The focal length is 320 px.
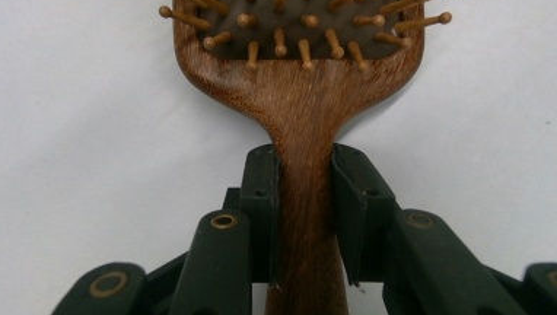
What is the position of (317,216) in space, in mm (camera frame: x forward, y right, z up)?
(85, 10, -16)

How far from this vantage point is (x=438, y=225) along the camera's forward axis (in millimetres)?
66

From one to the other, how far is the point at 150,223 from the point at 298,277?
0.198 feet

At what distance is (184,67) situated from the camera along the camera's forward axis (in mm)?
85

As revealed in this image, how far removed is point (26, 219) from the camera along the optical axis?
11.5 centimetres

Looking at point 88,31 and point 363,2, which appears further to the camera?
point 88,31

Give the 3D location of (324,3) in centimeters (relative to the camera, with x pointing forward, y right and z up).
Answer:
(8.1, 1.2, 4.0)

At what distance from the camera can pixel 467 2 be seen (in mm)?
118

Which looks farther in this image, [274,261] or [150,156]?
[150,156]

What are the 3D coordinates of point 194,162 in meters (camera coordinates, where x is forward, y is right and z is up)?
(0.115, -0.031, -0.002)

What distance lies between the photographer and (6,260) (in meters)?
0.11

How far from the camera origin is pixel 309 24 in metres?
0.08

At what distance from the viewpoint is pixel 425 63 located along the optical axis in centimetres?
11.6

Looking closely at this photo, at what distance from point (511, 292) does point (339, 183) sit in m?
0.04

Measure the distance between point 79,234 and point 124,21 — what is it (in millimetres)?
83

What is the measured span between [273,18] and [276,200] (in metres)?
0.05

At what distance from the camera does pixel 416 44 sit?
0.287 ft

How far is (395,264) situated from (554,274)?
0.03 m

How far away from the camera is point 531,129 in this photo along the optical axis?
0.369 feet

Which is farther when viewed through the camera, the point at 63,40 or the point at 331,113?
the point at 63,40
